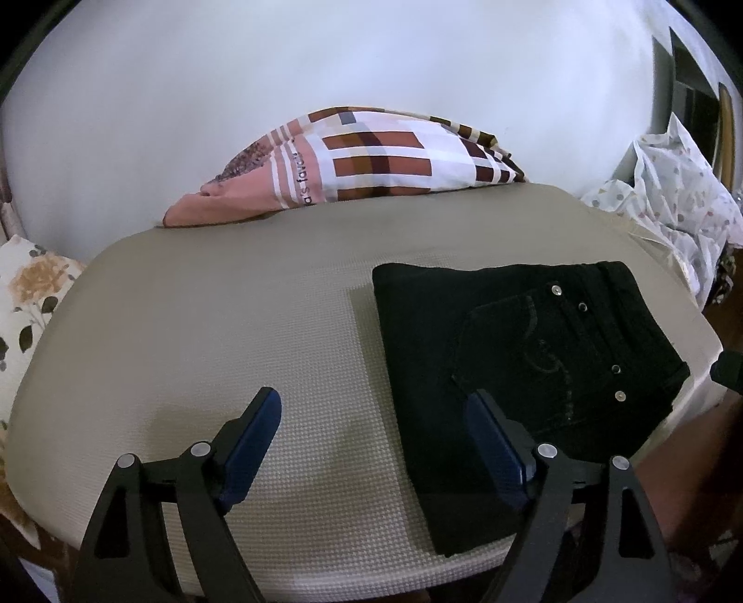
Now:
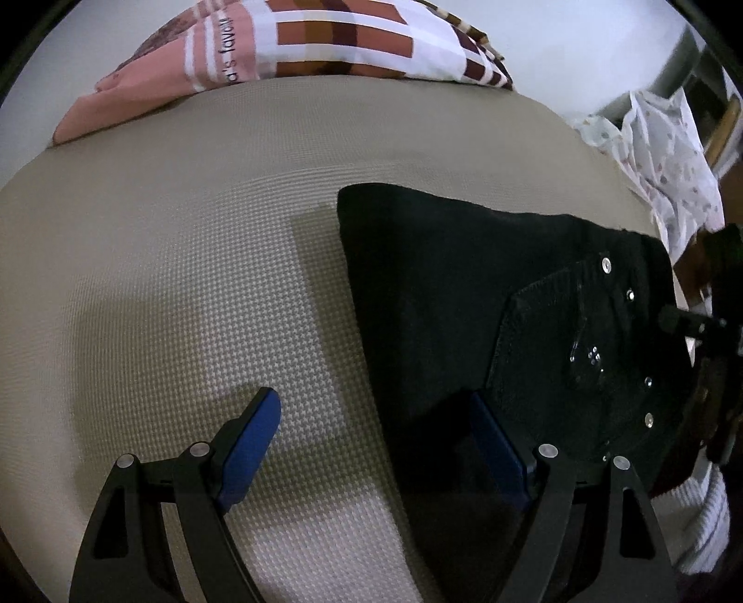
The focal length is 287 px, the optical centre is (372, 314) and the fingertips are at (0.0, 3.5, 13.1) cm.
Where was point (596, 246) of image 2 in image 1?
[543, 279]
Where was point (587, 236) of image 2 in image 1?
[535, 275]
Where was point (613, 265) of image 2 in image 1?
[563, 289]
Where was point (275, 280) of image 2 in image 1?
[331, 335]
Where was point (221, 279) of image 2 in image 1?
[292, 334]
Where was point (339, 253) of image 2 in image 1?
[375, 315]
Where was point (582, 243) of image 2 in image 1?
[528, 280]
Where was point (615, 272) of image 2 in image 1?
[565, 293]
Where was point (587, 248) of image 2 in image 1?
[534, 283]
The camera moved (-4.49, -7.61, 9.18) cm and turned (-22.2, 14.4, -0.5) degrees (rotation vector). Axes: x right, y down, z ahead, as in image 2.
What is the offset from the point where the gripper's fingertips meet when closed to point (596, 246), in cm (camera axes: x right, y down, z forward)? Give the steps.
Match in image 1: (543, 279)
Lens distortion: too large to triangulate
Estimated depth ≈ 13.9 cm
Right of the camera ≈ 14.4 cm
Down from the camera ≈ -4.4 cm
Offset = (right, down, depth) - fingertips = (14.4, -4.4, 13.9) - (0.0, 3.5, 13.1) = (14.4, -7.9, 0.8) cm
If I closed now, would that point be between the fingertips? no
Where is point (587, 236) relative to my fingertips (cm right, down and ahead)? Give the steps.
Match in image 1: (535, 275)
Lens distortion: too large to triangulate
Estimated depth ≈ 13.9 cm
Right of the camera ≈ 13.7 cm
Down from the camera ≈ -4.9 cm
Offset = (right, down, depth) - fingertips = (13.7, -4.9, 13.9) - (0.0, 3.5, 13.1) = (13.7, -8.4, 0.8) cm
If I closed now, would that point be between the fingertips? no
